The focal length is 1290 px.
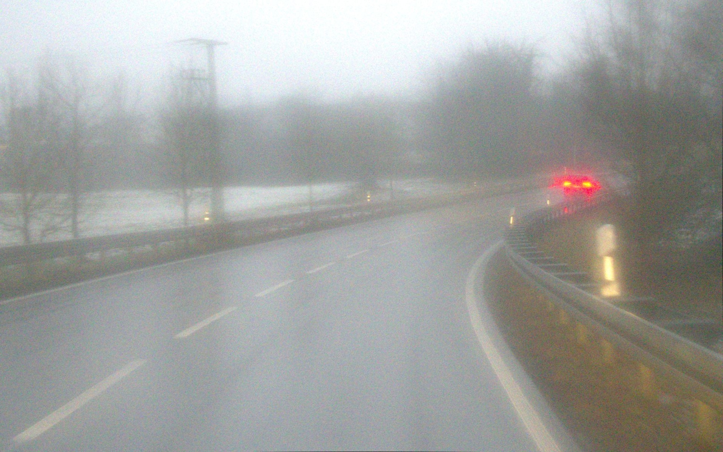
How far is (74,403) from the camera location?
30.8 ft

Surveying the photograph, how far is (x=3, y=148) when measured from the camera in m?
35.4

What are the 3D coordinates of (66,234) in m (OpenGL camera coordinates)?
(-8.12, -0.35, -35.76)

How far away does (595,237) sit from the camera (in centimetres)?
1000

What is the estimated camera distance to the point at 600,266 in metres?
9.97

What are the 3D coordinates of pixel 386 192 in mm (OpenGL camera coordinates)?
(1233, 1296, -58661)

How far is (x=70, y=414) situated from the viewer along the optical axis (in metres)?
9.00

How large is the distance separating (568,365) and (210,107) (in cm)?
3895

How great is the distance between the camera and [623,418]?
957cm

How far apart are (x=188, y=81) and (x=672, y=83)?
835 inches

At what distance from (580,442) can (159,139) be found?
140 ft

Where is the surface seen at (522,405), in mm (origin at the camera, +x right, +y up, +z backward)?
(1274, -1419, -10041)

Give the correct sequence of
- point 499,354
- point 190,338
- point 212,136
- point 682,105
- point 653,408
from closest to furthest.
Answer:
point 653,408 < point 499,354 < point 190,338 < point 682,105 < point 212,136

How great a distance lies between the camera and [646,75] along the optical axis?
35371mm

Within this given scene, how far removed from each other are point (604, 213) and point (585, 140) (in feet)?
1.88

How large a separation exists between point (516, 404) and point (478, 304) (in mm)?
9011

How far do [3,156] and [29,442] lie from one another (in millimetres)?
28376

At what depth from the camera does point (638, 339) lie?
9.99 meters

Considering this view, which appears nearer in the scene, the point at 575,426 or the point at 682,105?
the point at 575,426

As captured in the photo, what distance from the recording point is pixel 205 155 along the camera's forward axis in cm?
4917

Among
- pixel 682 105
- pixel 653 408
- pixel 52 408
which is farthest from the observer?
pixel 682 105

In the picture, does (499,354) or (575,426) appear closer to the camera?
(575,426)
